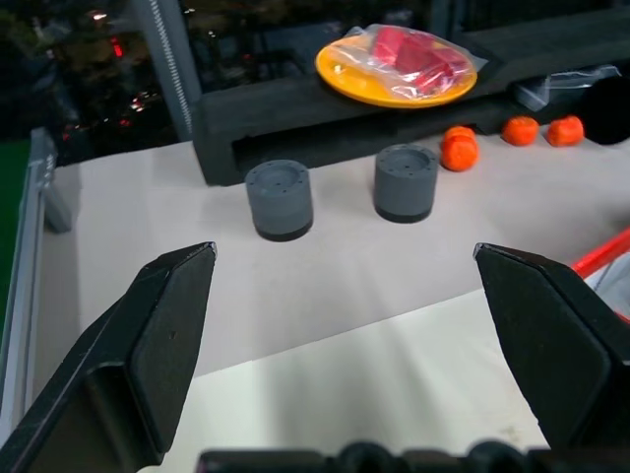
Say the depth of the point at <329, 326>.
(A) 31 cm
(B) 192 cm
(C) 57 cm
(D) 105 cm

A

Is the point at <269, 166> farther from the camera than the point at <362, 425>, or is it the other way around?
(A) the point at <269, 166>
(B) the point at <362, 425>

A

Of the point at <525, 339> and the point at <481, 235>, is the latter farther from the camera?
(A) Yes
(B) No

A

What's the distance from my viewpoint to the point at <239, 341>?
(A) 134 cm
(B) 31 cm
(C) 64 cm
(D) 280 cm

B

